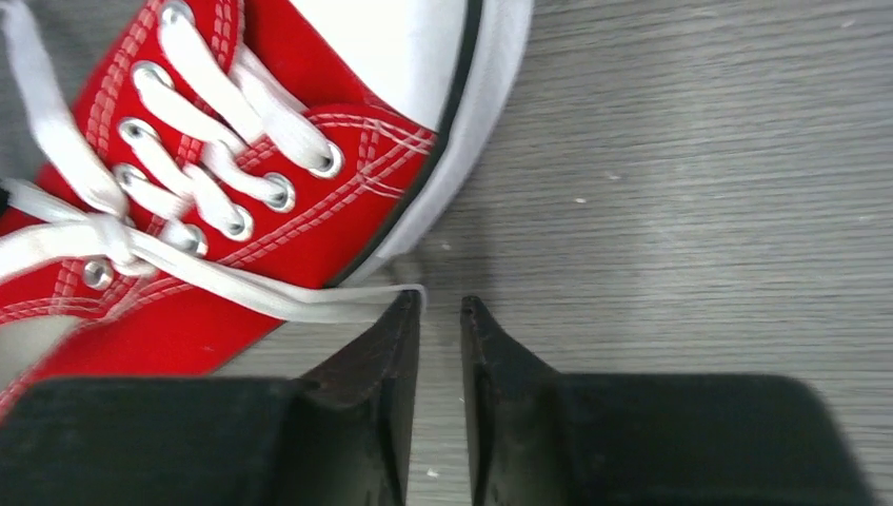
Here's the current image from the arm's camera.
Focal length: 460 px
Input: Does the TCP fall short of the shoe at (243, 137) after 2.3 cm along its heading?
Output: No.
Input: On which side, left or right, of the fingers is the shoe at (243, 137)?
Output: Left.
